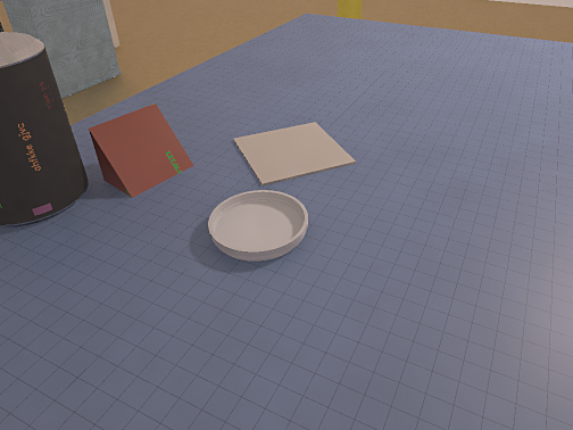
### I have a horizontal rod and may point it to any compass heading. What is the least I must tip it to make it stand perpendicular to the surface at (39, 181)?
around 0°

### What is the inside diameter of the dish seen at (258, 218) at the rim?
around 6 cm

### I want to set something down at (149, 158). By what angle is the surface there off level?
around 50°

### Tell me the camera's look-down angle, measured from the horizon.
around 38°

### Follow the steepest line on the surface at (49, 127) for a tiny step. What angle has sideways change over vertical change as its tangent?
around 0°

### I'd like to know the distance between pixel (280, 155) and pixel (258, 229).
around 10 cm

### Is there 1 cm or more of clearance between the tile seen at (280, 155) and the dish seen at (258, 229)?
yes

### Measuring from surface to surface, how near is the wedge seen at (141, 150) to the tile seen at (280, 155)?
around 4 cm

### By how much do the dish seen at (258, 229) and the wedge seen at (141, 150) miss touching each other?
around 7 cm

